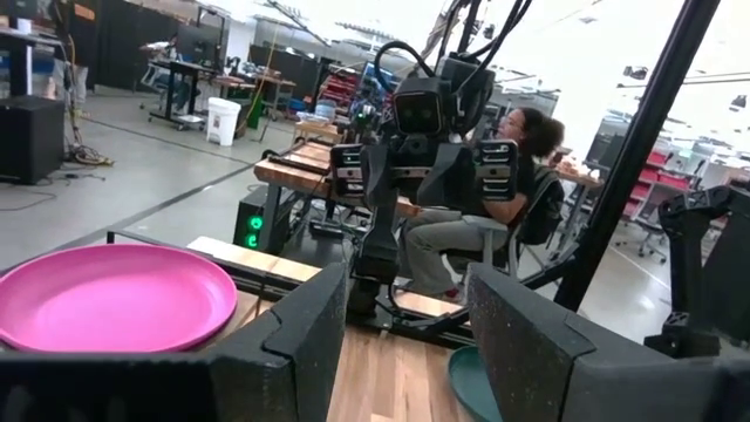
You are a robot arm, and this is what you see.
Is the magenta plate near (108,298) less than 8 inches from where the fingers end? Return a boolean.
False
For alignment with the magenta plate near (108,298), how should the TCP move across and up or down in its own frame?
10.8 inches left and 5.8 inches down
